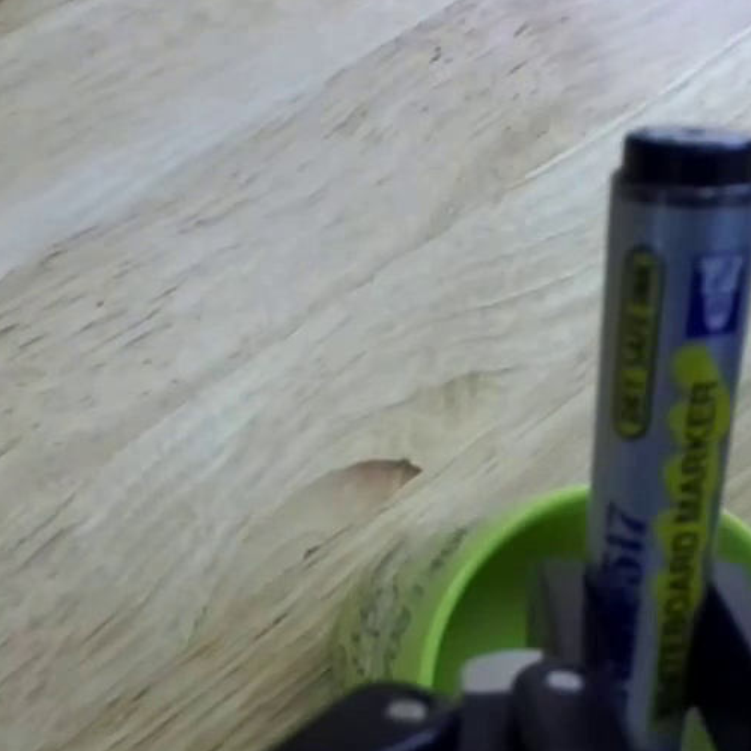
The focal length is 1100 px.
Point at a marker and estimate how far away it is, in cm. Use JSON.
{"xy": [685, 199], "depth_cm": 12.9}
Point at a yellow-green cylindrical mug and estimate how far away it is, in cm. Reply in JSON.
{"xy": [437, 605], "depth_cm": 20.3}
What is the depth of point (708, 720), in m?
0.162
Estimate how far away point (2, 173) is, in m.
0.279
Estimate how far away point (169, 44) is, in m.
0.292
